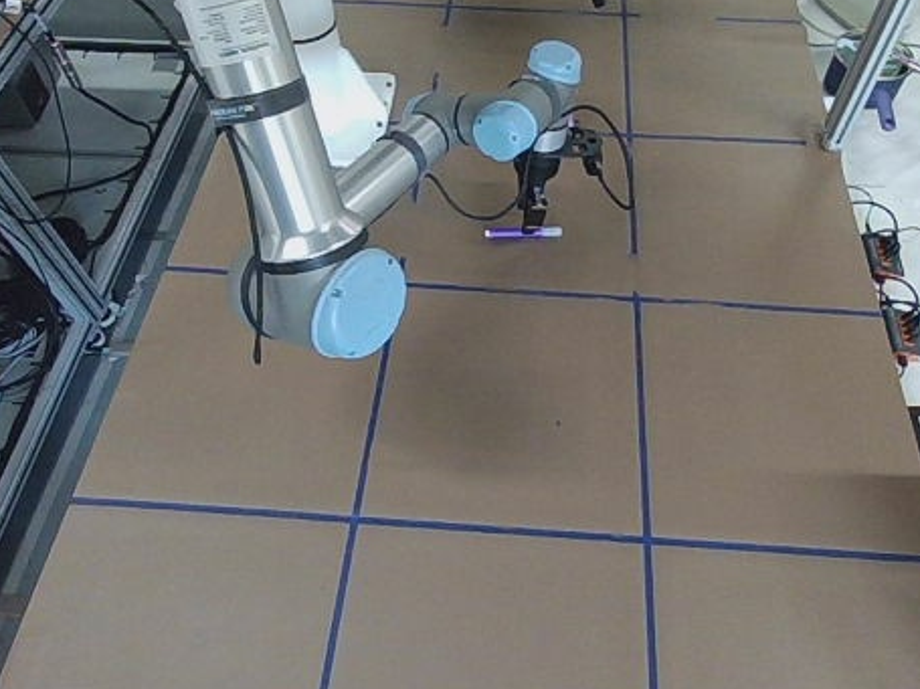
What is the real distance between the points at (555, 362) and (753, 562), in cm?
39.6
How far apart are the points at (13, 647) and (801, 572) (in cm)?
100.7
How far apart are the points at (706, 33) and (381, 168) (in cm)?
101.2
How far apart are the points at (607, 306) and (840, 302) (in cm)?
38.4
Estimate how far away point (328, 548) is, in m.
1.00
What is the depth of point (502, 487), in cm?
104.8
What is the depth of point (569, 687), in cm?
90.6
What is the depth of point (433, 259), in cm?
129.4
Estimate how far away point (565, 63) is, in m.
1.03
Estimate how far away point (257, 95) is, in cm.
66.0
